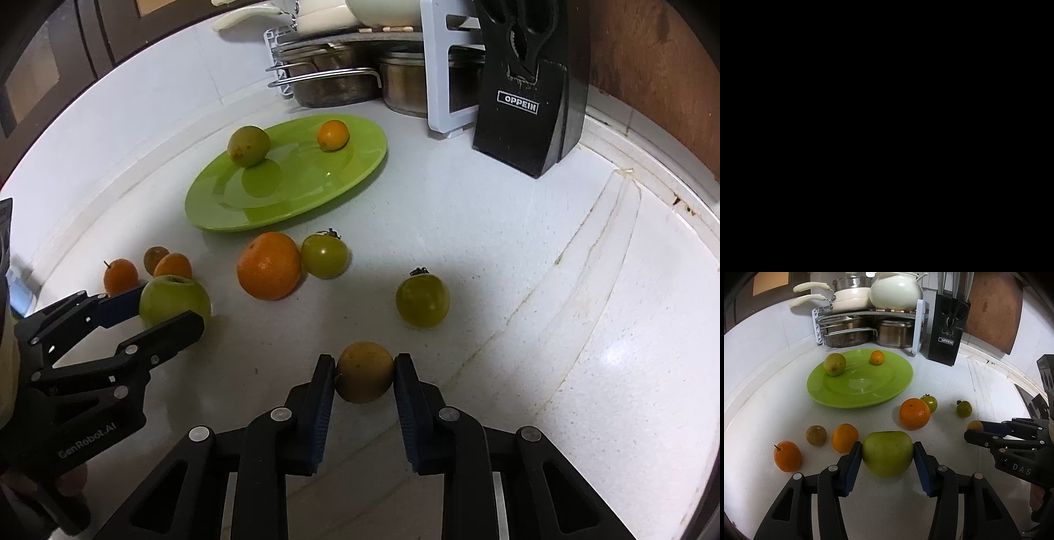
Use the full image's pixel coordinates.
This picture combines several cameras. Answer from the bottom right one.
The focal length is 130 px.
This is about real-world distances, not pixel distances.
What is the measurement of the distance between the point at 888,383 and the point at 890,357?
0.317 feet

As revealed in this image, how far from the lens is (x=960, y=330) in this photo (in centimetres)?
23.9

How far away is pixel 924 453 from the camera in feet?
0.32

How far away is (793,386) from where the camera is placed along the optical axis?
23.9 cm

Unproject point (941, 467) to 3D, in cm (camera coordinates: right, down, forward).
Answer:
(3.7, 3.8, 7.4)

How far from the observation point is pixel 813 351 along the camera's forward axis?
0.39m

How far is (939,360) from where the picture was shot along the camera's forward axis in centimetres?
31.8

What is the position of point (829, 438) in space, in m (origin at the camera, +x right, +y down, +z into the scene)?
(-0.080, 0.037, 0.159)

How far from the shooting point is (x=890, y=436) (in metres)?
0.11

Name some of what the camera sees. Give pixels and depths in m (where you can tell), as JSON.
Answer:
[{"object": "brown fruit", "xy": [816, 435], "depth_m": 0.137}, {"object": "yellow-green fruit", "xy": [834, 364], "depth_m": 0.222}, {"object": "green apple", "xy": [887, 453], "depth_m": 0.097}, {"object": "small orange fruit", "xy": [877, 357], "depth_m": 0.265}, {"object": "wooden board", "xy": [992, 311]}, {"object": "black knife block", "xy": [947, 327], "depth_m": 0.247}]

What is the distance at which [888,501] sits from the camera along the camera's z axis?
0.363 ft

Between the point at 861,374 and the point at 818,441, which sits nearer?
the point at 818,441

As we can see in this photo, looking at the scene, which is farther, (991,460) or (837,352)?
(837,352)

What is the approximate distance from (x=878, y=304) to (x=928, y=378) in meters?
0.25

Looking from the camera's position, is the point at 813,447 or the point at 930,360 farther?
the point at 930,360

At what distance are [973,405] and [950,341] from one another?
0.18 m

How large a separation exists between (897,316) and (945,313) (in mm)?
123

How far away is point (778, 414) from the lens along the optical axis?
18.2cm
